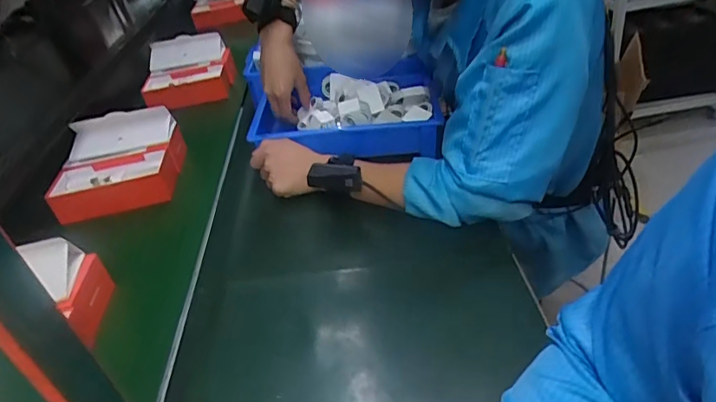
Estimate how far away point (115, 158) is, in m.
0.781
